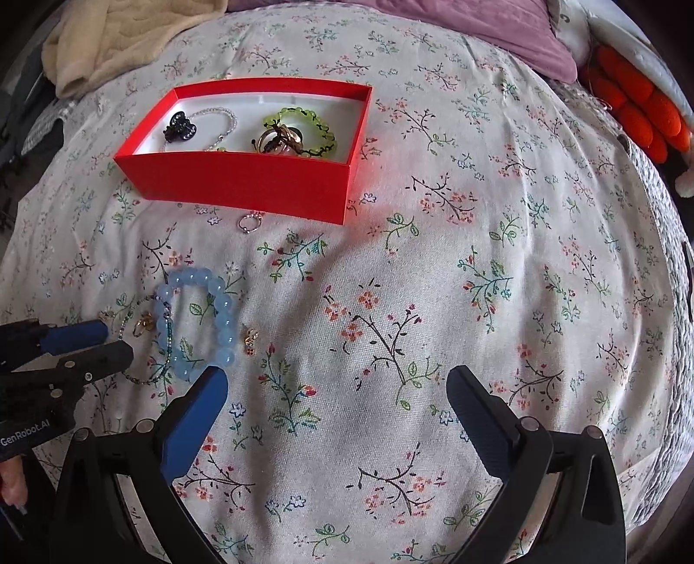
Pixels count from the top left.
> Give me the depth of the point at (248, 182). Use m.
I'd estimate 0.147 m.
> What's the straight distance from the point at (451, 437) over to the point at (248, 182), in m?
About 0.194 m.
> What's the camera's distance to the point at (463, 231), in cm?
Looks like 16.9 cm.
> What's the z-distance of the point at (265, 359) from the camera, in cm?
Its depth is about 14.6 cm.
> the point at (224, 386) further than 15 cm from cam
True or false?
false
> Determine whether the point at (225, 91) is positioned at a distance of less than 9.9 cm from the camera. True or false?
false
